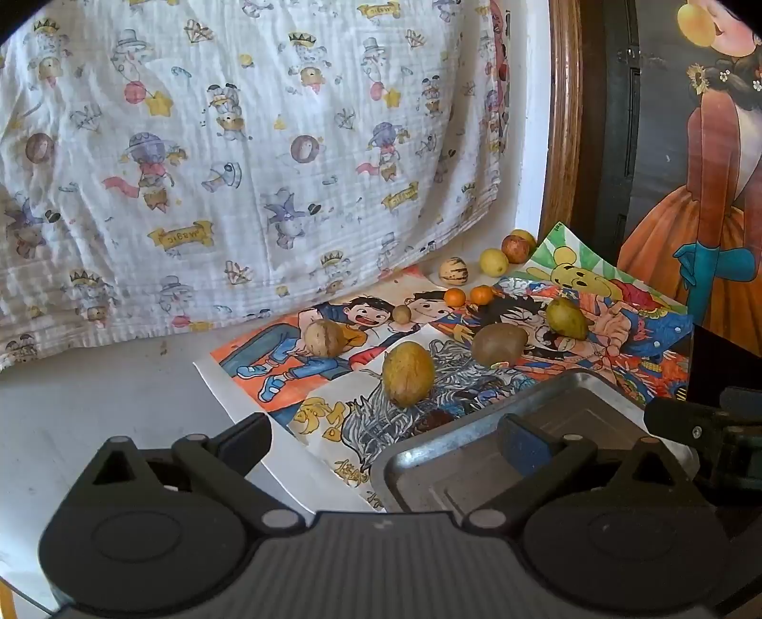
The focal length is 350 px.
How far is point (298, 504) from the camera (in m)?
0.261
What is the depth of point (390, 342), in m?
0.465
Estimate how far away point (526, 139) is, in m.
0.708
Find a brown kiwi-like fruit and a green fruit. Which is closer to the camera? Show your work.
Brown kiwi-like fruit: pixel (501, 342), depth ≈ 39.4 cm
Green fruit: pixel (565, 316), depth ≈ 46.1 cm
Compare the depths: 39.4 < 46.1
Closer to the camera: brown kiwi-like fruit
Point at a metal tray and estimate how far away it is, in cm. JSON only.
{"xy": [453, 467], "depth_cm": 28.8}
